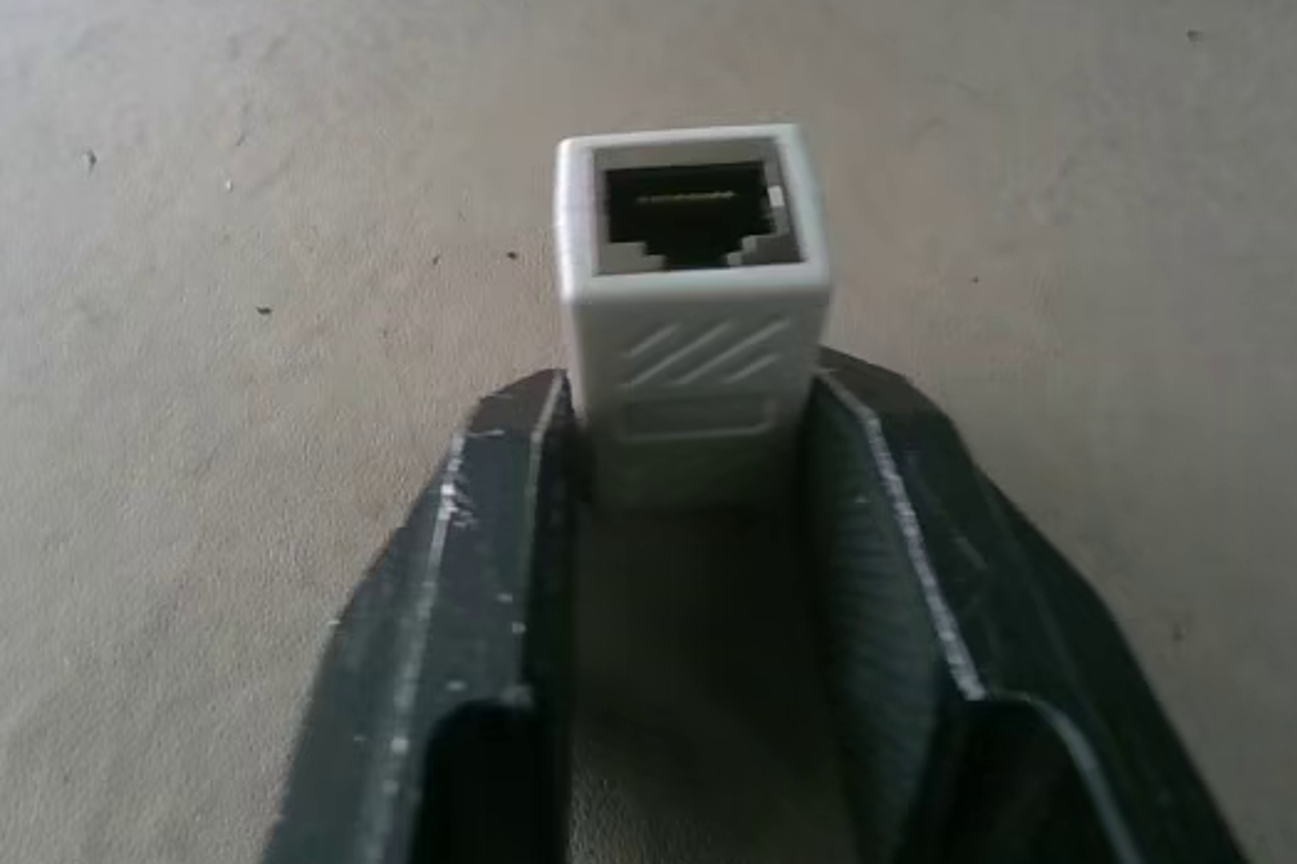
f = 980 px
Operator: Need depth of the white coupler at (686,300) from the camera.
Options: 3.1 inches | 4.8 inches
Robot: 3.1 inches
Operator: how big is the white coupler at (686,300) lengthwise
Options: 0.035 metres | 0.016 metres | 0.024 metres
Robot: 0.035 metres
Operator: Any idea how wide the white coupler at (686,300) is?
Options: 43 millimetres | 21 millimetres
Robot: 21 millimetres
